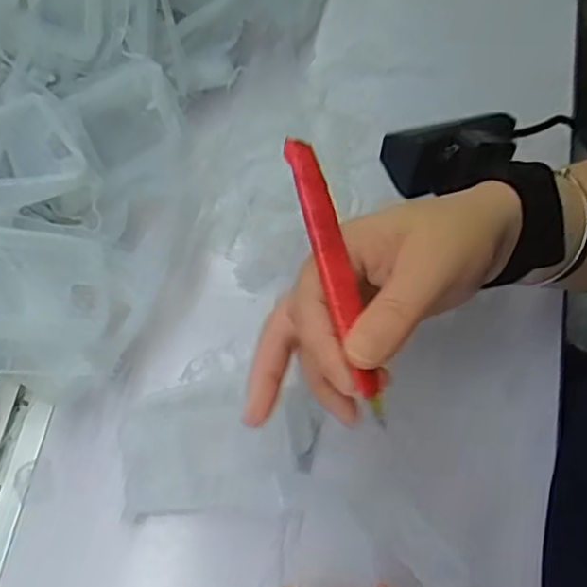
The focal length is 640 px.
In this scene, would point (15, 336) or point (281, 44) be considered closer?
point (15, 336)

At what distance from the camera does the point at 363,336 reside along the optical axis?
0.24 metres

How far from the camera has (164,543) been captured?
34.2cm

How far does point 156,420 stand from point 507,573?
0.22 metres

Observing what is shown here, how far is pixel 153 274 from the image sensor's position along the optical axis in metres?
0.39

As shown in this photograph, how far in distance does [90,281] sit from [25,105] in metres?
0.10

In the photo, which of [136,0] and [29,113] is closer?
[29,113]

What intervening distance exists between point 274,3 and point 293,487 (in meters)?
0.33

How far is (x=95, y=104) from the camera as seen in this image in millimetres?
396

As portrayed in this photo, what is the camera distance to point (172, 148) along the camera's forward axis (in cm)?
38.2

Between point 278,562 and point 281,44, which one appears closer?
point 278,562

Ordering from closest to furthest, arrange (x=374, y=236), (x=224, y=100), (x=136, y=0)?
(x=374, y=236), (x=136, y=0), (x=224, y=100)

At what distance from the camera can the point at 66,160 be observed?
366 mm

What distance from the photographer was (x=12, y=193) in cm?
34.7

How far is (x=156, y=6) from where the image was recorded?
422 millimetres

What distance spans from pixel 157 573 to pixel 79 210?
229 millimetres

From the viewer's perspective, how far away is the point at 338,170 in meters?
0.45

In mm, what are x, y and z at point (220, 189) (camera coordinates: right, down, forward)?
(-49, -70, 439)

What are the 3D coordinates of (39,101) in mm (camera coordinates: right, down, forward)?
(-138, -104, 356)

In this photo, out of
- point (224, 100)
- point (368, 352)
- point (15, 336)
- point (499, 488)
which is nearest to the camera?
point (368, 352)

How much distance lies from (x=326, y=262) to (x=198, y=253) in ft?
0.59

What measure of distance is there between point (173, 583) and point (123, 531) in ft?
0.13

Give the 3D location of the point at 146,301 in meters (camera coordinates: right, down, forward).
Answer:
(-0.087, 0.005, 0.376)
